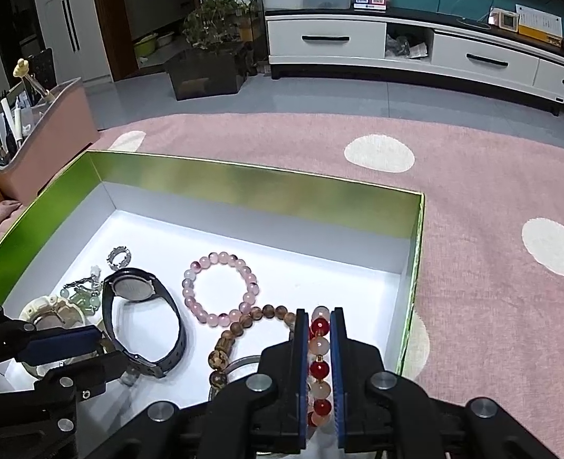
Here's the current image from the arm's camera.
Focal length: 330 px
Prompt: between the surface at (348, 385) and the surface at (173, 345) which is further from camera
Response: surface at (173, 345)

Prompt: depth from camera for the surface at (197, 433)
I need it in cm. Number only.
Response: 6.5

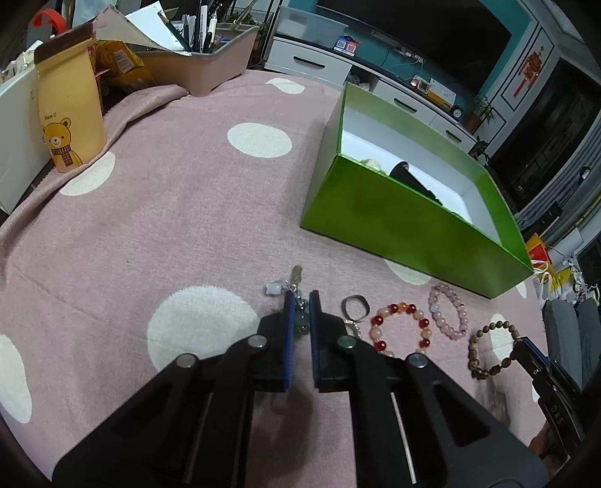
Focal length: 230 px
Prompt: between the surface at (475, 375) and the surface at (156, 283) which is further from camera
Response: surface at (475, 375)

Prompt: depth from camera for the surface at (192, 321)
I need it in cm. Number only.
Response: 11.8

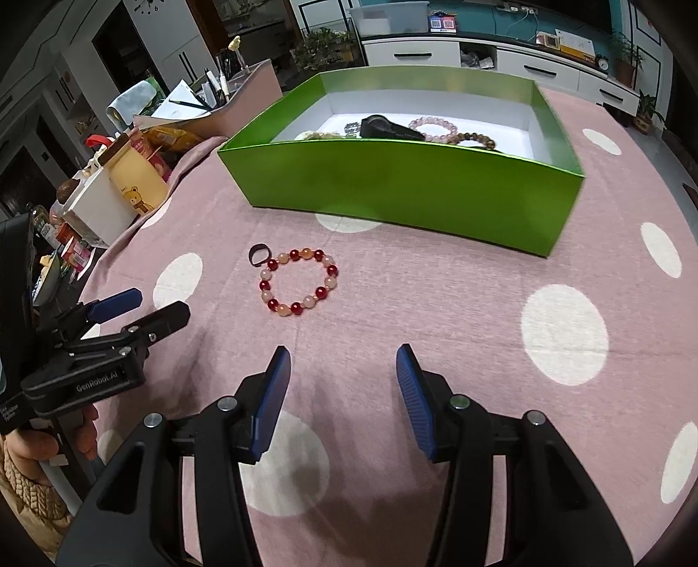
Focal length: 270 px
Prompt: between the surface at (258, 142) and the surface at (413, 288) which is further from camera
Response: surface at (258, 142)

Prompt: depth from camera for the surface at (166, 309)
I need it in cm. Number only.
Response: 14.7

